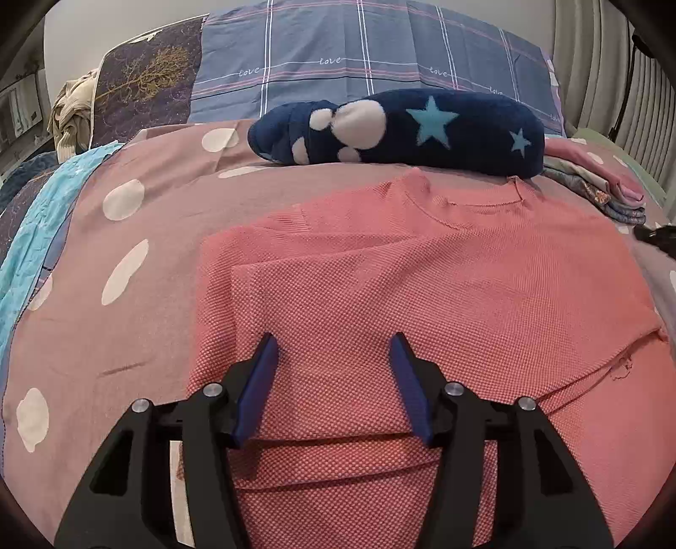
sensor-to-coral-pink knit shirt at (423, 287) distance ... 13.3 cm
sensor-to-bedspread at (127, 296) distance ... 14.7 cm
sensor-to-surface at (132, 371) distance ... 10.8 cm
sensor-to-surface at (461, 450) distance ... 5.0 cm
